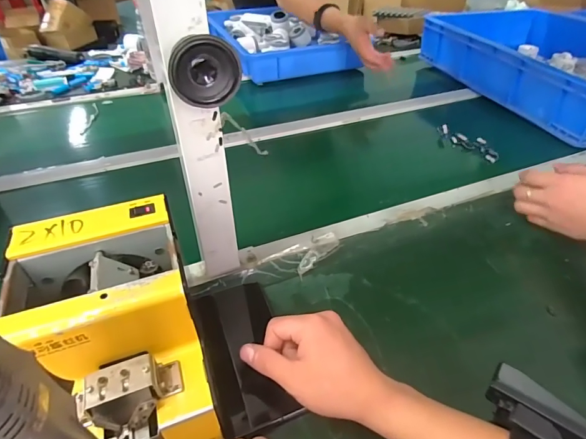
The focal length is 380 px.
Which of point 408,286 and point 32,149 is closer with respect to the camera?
point 408,286

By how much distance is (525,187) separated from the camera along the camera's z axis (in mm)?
508

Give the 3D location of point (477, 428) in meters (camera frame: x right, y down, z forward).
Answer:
(0.138, 0.156, 0.282)

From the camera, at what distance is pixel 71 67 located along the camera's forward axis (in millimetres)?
1072

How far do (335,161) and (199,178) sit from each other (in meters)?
0.96

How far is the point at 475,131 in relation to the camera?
3.434 feet

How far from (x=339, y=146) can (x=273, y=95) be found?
1.014 feet

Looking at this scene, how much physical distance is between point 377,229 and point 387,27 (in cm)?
108.3

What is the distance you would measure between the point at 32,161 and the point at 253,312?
857 millimetres

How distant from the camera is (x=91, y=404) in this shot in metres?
0.26

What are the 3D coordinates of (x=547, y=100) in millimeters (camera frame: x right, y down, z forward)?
(511, -239, 738)

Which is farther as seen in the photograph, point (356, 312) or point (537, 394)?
point (356, 312)

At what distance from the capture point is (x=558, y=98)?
2.342 ft

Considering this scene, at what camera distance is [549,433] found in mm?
263

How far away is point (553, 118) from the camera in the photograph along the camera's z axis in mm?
734

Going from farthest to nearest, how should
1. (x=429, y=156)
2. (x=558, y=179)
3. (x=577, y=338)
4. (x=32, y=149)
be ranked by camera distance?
1. (x=429, y=156)
2. (x=32, y=149)
3. (x=558, y=179)
4. (x=577, y=338)

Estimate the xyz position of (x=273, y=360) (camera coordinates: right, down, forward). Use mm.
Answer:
(-17, 122, 335)

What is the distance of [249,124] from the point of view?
1059mm

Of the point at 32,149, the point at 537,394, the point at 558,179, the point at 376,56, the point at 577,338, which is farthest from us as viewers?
the point at 32,149

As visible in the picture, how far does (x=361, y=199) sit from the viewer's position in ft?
4.40

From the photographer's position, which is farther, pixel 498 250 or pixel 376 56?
pixel 376 56

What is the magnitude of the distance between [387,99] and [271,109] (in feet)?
1.22

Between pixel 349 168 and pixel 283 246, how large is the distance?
0.84 metres
